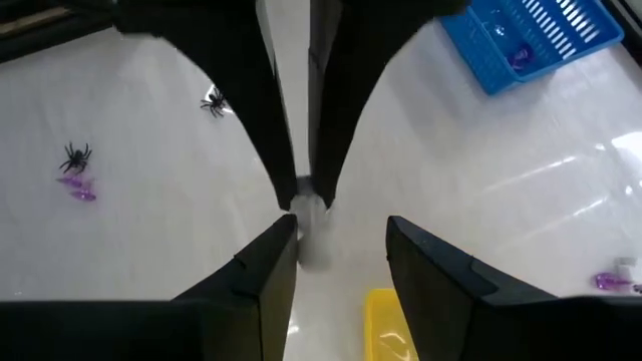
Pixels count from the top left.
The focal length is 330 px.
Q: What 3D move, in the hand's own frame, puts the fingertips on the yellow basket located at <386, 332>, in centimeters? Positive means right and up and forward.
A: (5, -16, 11)
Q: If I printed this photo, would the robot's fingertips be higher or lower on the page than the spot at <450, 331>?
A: higher
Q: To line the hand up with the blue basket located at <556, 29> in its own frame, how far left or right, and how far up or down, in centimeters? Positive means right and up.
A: (22, 8)
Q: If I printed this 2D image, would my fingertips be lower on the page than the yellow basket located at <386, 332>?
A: no
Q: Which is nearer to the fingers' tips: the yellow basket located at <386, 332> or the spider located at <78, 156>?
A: yellow basket
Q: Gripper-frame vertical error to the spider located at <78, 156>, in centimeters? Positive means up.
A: -3
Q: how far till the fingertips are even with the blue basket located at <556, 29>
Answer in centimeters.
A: 26
